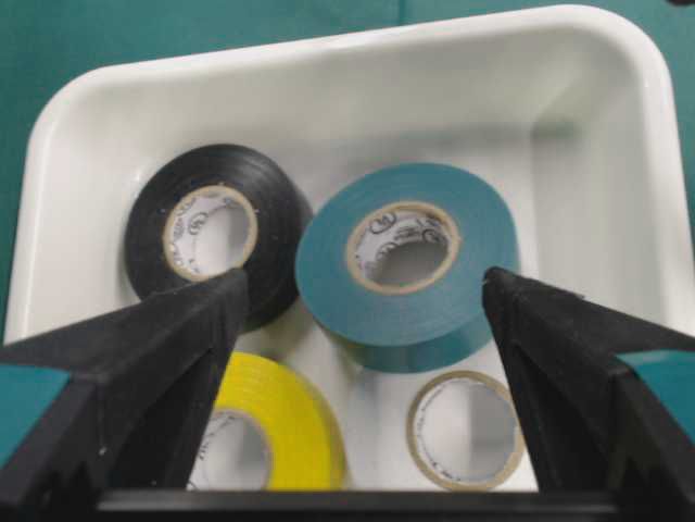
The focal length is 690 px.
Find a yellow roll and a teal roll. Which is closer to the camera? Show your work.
Yellow roll: pixel (258, 388), depth ≈ 23.2 cm
Teal roll: pixel (424, 325), depth ≈ 20.1 cm
Depths: 20.1 < 23.2
Answer: teal roll
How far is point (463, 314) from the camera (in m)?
0.198
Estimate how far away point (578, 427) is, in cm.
12.8
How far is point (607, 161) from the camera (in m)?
0.229
